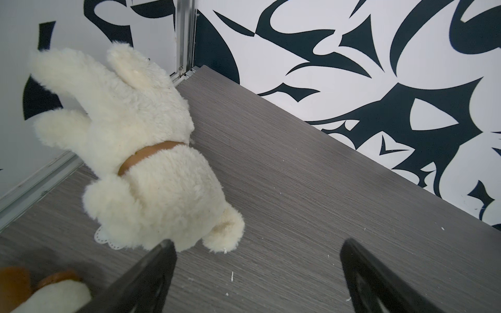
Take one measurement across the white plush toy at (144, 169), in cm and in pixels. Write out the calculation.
Physical size ~ 22.8 cm
Endpoints: (67, 48), (193, 245)
Apparent size = sqrt((193 - 67)**2 + (245 - 48)**2) = 234 px
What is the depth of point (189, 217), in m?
0.164
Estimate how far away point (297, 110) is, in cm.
49.7
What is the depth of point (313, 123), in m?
0.508
